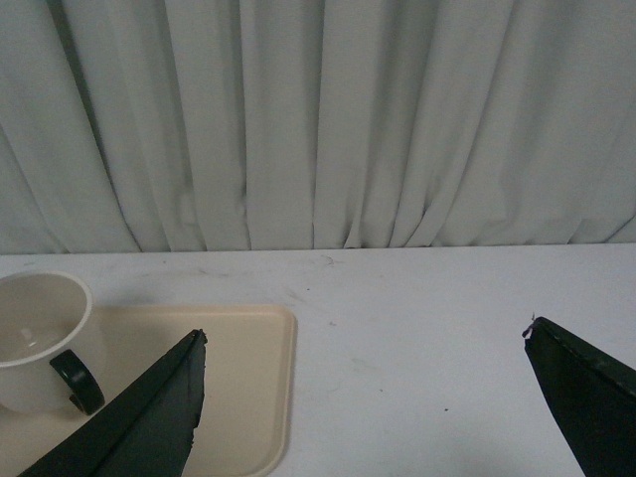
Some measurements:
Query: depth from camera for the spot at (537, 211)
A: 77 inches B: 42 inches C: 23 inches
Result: C
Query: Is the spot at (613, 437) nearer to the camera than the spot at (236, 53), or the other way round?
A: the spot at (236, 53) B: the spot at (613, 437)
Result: B
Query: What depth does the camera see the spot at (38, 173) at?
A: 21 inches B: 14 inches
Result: A
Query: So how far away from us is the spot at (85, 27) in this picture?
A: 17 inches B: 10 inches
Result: A
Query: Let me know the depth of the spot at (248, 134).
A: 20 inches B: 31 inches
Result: A
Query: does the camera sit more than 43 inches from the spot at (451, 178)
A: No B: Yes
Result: A
